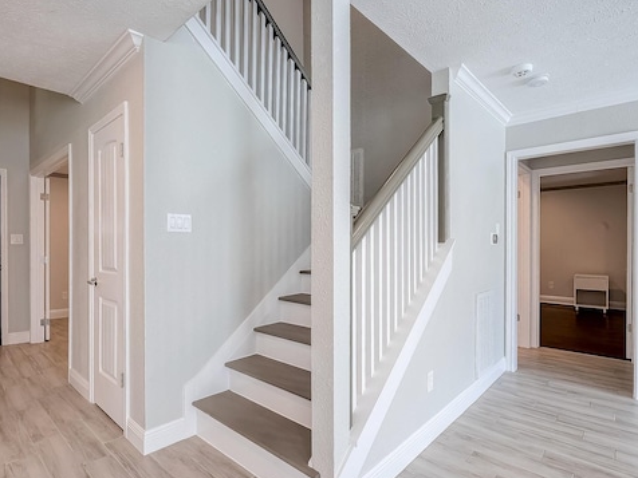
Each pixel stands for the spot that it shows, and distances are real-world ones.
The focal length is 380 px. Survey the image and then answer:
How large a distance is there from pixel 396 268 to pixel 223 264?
3.60 ft

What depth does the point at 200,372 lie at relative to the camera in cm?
234

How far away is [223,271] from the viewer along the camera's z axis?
2449mm

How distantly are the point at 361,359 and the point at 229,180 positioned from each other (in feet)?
4.57

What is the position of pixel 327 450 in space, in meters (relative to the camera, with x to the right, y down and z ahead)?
(0.03, 0.89, 1.64)

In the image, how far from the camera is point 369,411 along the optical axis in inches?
71.8

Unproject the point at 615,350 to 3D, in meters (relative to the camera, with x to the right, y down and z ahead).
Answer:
(3.36, 1.26, 4.81)

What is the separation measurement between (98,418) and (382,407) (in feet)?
6.32

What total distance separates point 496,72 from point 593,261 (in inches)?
275

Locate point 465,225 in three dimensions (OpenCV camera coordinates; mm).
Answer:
(1069, -106, 2940)

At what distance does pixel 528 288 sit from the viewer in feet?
15.0

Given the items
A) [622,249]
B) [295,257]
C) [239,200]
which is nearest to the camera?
[239,200]

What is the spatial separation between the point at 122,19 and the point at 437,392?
285cm

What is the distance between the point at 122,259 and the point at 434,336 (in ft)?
6.58

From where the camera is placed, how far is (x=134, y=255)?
2.13 meters

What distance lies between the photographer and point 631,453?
8.13 ft

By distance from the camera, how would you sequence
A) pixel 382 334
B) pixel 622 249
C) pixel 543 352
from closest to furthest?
pixel 382 334 → pixel 543 352 → pixel 622 249

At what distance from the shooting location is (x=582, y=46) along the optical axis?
2415 mm

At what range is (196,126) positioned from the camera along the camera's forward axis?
88.8 inches

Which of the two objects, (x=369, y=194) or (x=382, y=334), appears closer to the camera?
(x=382, y=334)

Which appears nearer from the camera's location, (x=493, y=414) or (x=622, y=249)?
(x=493, y=414)

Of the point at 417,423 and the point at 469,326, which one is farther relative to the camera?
the point at 469,326

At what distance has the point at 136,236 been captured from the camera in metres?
2.11
